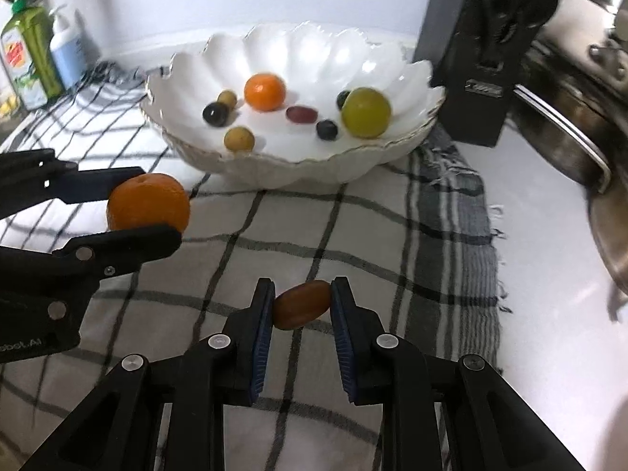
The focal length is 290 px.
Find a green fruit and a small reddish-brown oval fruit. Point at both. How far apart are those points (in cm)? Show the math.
Green fruit: pixel (364, 112), depth ≈ 24.3 cm
Small reddish-brown oval fruit: pixel (304, 303), depth ≈ 11.6 cm
Gap across the image ≈ 13.3 cm
Depth gap = 24.3 − 11.6 = 12.7 cm
Total distance = √(gap across the image² + depth gap²) = √(13.3² + 12.7²) = 18.4 cm
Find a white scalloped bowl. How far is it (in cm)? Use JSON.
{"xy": [317, 63], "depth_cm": 34.4}
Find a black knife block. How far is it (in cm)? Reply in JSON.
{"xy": [473, 112], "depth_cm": 25.7}
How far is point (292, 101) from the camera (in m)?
0.318
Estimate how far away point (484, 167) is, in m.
0.261
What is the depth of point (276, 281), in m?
0.186
